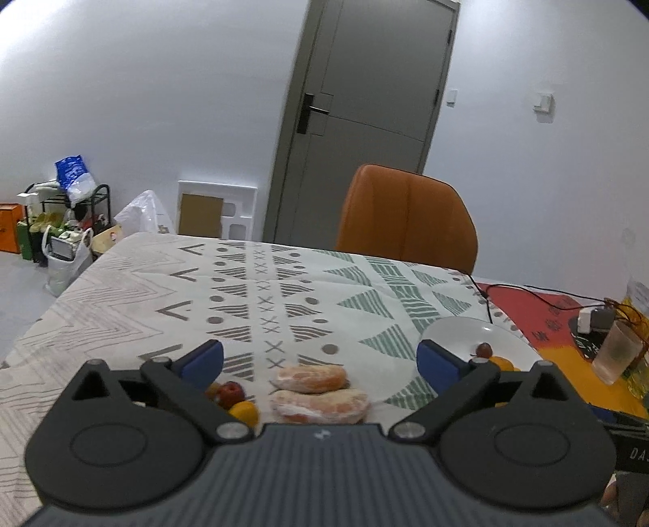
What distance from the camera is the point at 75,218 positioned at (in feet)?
4.36

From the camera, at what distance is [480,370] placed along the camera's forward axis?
0.278 ft

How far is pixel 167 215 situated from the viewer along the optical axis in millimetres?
1484

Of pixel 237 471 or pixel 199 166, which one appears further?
pixel 199 166

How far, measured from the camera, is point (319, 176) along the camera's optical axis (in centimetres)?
164.1

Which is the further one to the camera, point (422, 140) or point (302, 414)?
point (422, 140)

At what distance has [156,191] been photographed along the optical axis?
1504 millimetres

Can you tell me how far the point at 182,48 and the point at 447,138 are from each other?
1.55 m

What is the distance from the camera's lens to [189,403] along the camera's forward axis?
0.07m

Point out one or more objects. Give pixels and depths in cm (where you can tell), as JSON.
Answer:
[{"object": "charger", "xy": [590, 318]}, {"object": "plate", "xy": [454, 330], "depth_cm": 35.6}, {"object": "small yellow fruit", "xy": [244, 412], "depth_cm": 21.1}, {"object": "plastic cup", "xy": [617, 357]}, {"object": "small red fruit", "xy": [231, 394], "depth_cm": 22.5}, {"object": "orange chair", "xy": [406, 217], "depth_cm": 84.2}]

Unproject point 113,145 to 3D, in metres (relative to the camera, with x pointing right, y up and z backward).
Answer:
(-1.201, 0.721, -1.323)

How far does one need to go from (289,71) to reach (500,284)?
1.43 meters

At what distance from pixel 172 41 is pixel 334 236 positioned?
152.8 centimetres

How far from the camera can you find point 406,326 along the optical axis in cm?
39.0

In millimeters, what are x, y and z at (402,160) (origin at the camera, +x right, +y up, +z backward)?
(478, 657, -1670)

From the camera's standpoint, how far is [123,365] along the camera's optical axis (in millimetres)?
225

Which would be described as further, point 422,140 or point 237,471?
point 422,140

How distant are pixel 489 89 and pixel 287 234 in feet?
4.53
